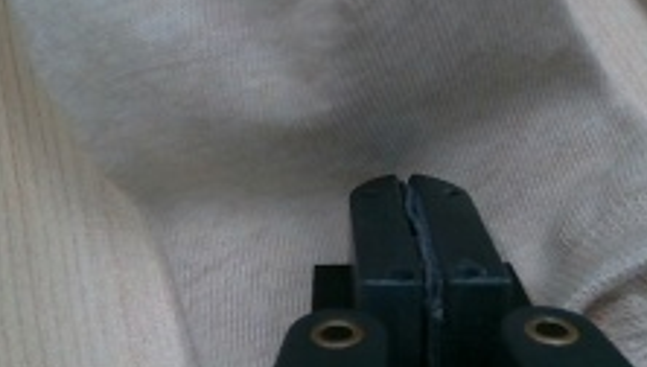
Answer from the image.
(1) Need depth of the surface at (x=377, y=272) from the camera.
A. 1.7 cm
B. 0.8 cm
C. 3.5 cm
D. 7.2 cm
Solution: D
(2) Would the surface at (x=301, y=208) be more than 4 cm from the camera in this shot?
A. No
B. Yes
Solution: B
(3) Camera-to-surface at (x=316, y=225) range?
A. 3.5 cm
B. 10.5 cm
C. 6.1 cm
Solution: B
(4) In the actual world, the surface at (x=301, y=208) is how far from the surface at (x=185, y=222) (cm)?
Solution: 2.3 cm
